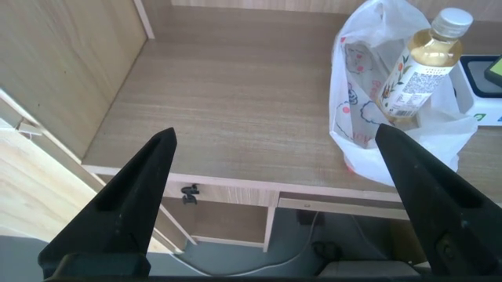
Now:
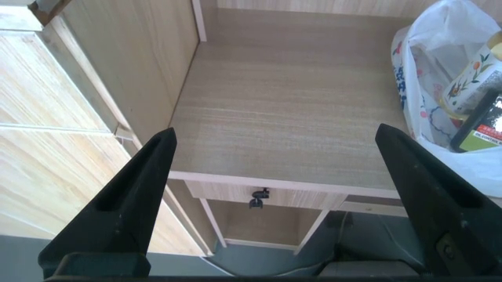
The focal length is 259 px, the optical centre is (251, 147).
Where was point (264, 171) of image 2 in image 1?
[187, 167]
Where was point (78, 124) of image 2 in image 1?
out of view
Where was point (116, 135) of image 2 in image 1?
[19, 130]
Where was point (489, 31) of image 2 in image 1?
[419, 28]
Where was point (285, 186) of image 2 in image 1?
[208, 182]
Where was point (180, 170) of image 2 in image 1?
[105, 165]
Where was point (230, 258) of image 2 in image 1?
[201, 256]
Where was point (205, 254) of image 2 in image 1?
[173, 251]
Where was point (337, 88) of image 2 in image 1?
[276, 85]
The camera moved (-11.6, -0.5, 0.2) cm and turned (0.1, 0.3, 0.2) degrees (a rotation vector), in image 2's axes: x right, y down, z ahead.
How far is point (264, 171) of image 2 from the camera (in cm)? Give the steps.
In image 1: (187, 167)
Lens distortion: small
With the camera's turn undone = (187, 167) rotated by (-0.1, -0.3, -0.2) degrees = (186, 168)
Parallax in x = 186 − 264 = -78 px
Pixels from centre = 186 − 251 = -65 px
Depth = (focal length × move right − pixels from centre × move ahead) / parallax = (259 × (-11.6) − (-65) × 0.2) / (-78) = (-3004.4 − (-13)) / (-78) = -2991.4 / (-78) = 38.4 cm
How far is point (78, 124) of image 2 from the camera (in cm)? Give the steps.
In image 1: out of view, so can't triangulate
Depth ≈ 27.9 cm
